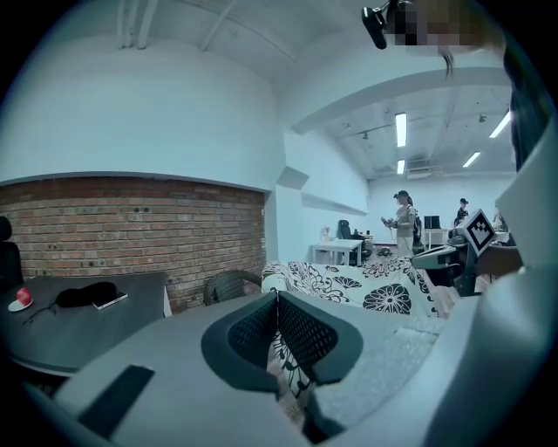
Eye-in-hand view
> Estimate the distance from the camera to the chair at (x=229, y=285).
104.0 centimetres
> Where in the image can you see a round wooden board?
no round wooden board in this image
